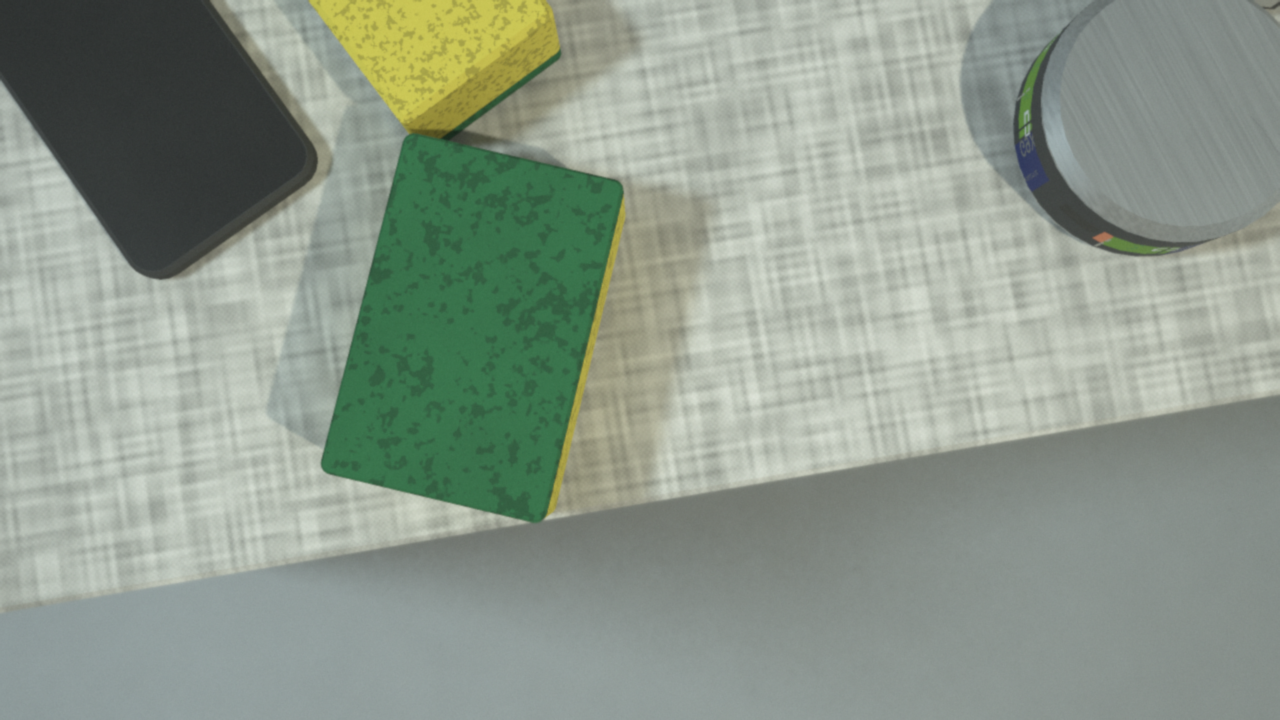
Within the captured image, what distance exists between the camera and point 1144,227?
33.3 centimetres

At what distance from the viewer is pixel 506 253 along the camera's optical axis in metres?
0.325

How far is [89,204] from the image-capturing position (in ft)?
1.180

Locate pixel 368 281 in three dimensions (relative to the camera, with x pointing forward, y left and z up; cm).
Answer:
(32.5, 8.2, 2.4)

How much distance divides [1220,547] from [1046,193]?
43.22 inches

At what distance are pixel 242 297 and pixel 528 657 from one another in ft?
3.162

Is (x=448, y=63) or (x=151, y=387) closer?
(x=448, y=63)

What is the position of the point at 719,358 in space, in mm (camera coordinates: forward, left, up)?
(363, -27, 1)

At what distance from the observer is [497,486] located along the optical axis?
12.60 inches

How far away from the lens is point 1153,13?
336mm

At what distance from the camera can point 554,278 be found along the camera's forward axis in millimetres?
325

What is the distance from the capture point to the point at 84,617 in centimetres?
126.0

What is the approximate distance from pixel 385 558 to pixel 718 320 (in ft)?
3.244

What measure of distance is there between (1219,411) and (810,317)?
1.110m

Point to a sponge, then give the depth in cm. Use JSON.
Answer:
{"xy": [476, 329], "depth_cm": 32.4}

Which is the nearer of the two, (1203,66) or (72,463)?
(1203,66)

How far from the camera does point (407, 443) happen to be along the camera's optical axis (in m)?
0.321
